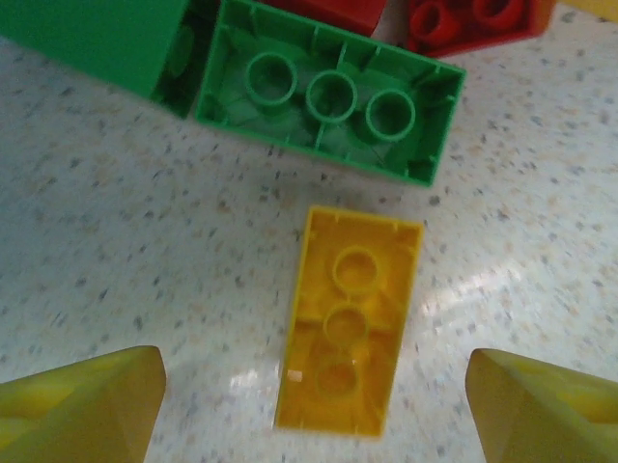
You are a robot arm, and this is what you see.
**In this picture, how far from the camera is the spot at 317,363 in mm? Number only.**
106

**If I drew a straight line from the spot at 2,170 to the spot at 92,298, how long would it be in mm? Number only.**
47

**Need depth of the spot at 571,199 from the camera. I need it in mm. Number only.**
126

**Which lies at the greater depth: the spot at 2,170 or the spot at 182,36?**
spot at 2,170

**the spot at 92,298 further than 210 mm from cam**
No

**What's the distance to the spot at 599,151 from the camera position in mm? Number only.**
124

**From the camera, how far is the spot at 299,327 in mm? Number only.**
104

